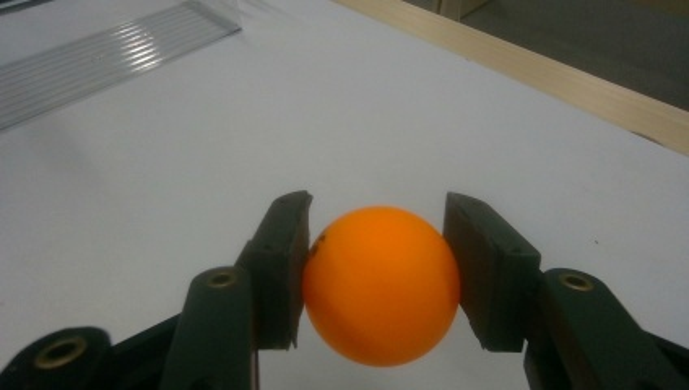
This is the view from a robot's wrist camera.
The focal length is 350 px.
> Please report the distance between the lens and the orange ball at pixel (381, 272). [cm]
7.5 cm
> Measured side to side, is the orange ball at pixel (381, 272) larger than 7 cm? Return a boolean.
false
